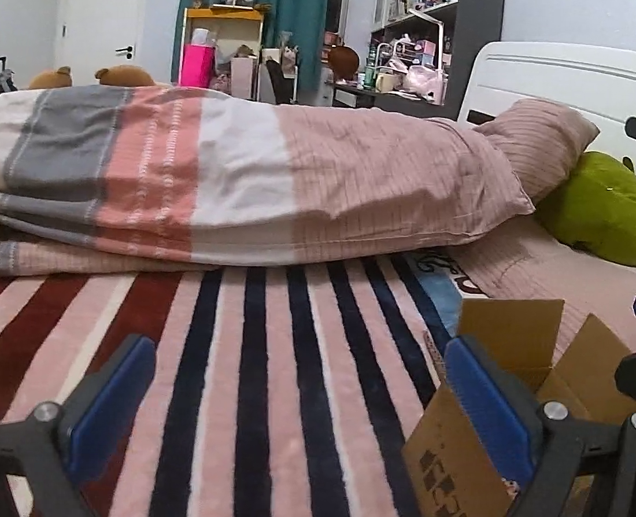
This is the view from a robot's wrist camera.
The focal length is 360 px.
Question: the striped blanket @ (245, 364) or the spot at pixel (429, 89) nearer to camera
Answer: The striped blanket @ (245, 364).

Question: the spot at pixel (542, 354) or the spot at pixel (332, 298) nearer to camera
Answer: The spot at pixel (542, 354).

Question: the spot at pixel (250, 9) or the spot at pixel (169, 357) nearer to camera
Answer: The spot at pixel (169, 357).

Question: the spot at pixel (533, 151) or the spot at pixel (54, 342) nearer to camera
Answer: The spot at pixel (54, 342).

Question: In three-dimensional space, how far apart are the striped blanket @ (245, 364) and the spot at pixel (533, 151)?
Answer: 24.0 inches.

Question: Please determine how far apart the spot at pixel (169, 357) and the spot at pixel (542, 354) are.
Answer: 15.6 inches.

